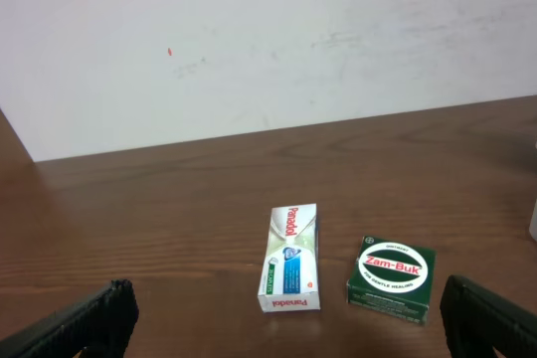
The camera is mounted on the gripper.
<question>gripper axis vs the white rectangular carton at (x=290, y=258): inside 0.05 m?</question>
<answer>no</answer>
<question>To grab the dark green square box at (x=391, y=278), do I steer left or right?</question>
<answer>right</answer>
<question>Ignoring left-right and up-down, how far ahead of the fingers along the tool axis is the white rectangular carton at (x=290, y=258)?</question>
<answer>0.159 m</answer>
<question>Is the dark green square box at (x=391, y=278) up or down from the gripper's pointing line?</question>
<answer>down</answer>
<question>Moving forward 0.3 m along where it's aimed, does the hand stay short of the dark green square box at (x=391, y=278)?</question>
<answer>no</answer>
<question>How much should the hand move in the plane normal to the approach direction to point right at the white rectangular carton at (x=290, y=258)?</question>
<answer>right by 0.010 m / down by 0.118 m</answer>
